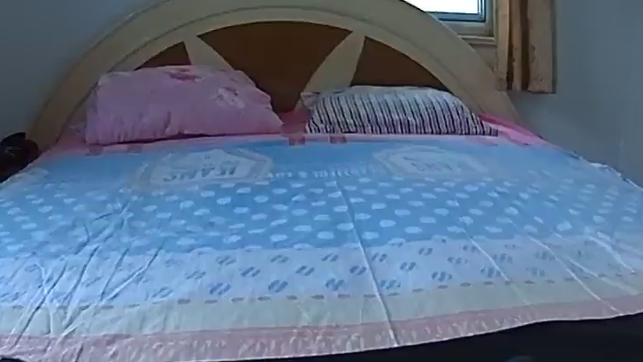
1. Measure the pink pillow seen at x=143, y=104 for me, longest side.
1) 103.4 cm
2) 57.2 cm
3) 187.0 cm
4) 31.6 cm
2)
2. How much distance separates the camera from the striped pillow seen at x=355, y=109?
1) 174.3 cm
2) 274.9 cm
1)
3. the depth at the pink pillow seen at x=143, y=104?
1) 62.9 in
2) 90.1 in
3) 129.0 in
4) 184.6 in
1)
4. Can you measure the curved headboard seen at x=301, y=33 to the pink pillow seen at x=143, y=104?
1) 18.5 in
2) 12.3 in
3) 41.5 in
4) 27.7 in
4)
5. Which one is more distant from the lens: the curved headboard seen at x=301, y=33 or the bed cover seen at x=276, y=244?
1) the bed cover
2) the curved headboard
2)
